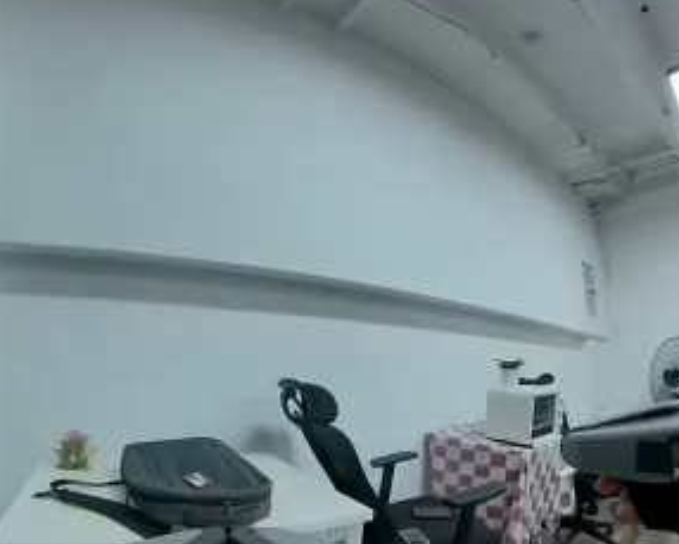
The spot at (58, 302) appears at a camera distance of 103 cm.
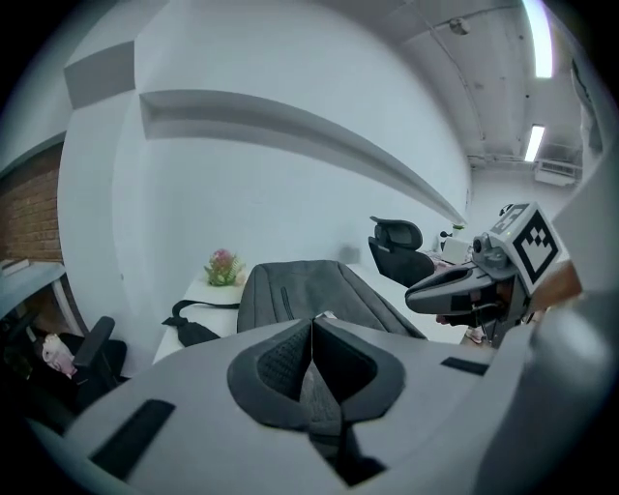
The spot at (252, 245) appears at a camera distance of 72 cm.
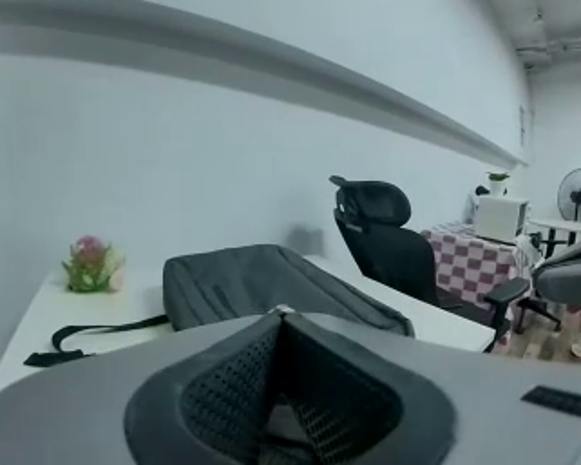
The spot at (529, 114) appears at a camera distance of 337 cm.
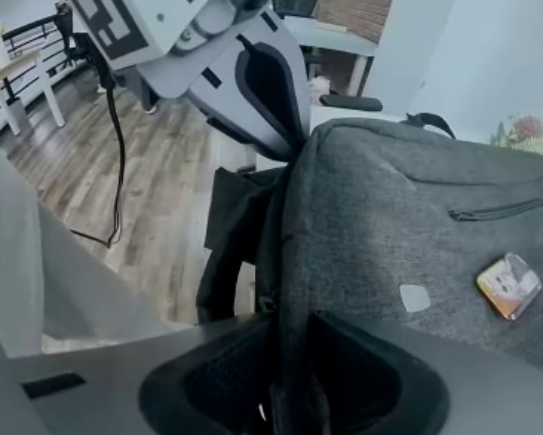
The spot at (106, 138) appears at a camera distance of 142 cm.
